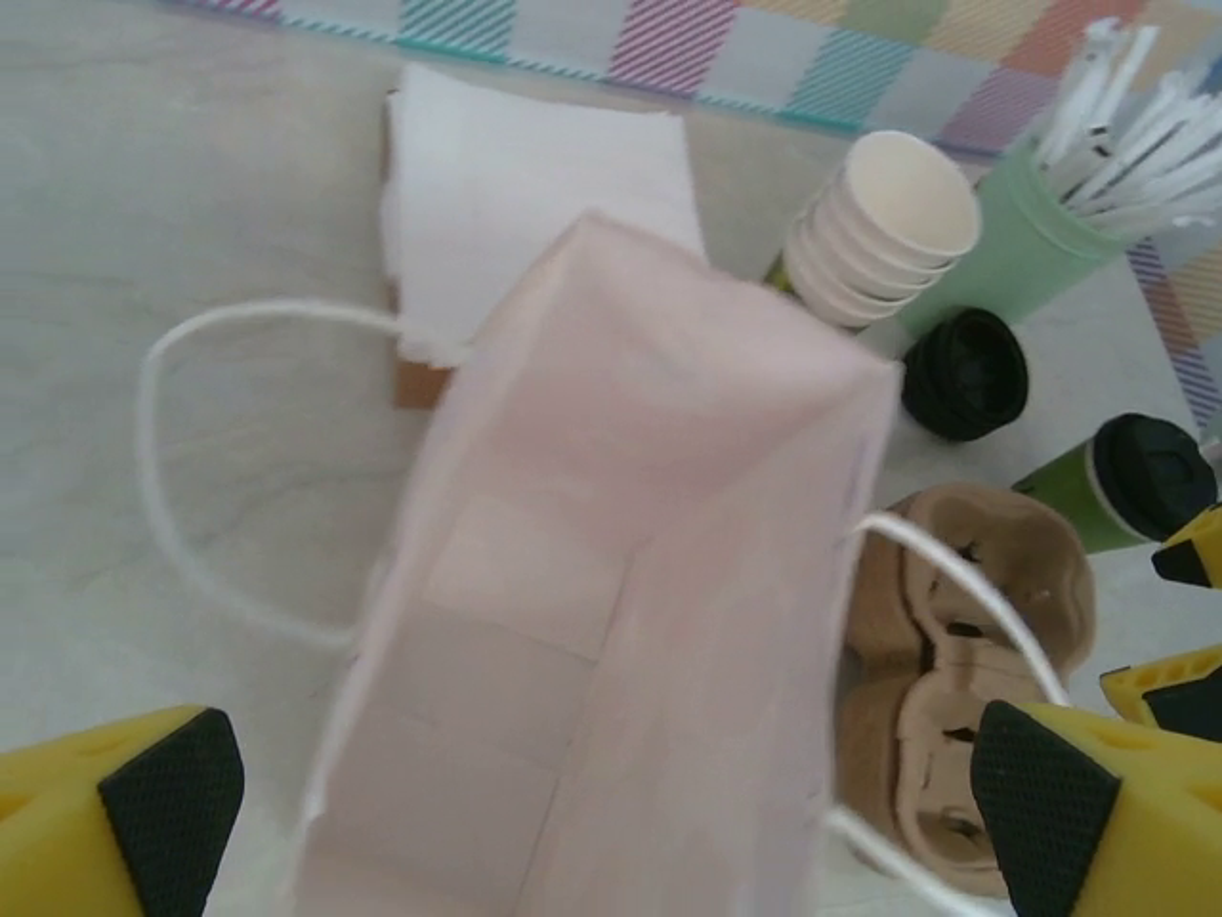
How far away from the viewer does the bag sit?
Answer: roughly 41.5cm
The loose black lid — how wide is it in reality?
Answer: roughly 9.6cm
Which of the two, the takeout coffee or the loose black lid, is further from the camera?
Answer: the loose black lid
